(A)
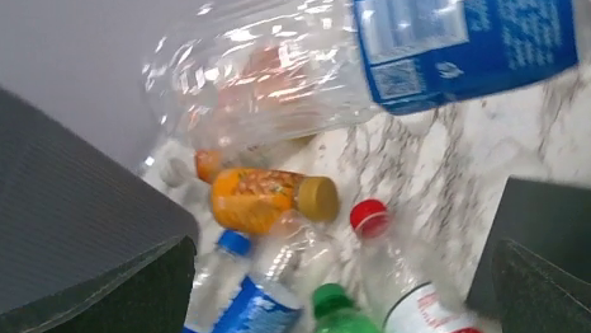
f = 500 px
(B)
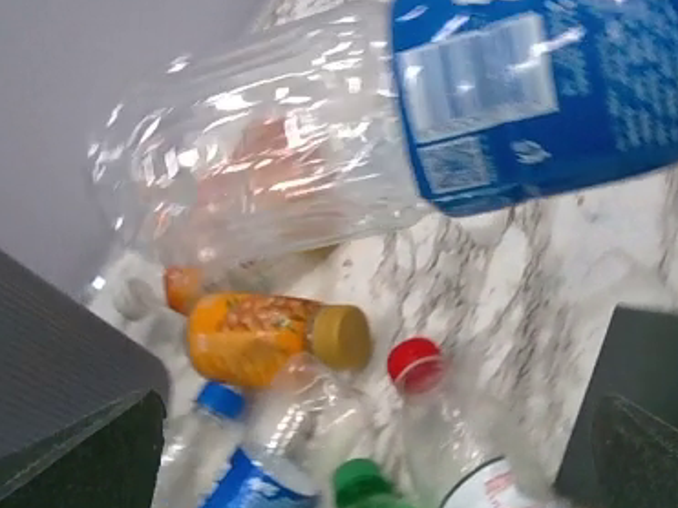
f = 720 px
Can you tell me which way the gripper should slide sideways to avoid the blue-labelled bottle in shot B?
left
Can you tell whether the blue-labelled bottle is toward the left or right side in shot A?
right
